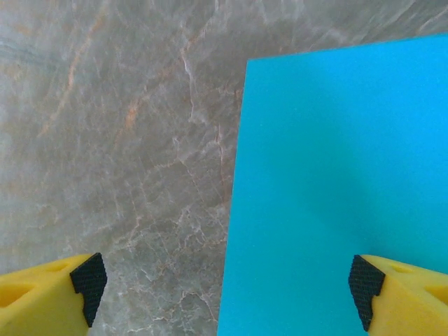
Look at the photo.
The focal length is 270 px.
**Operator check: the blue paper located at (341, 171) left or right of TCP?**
right

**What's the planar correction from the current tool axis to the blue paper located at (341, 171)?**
right: 44 mm, up: 24 mm

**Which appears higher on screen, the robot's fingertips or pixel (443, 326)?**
the robot's fingertips

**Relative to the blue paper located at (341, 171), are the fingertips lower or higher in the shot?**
lower

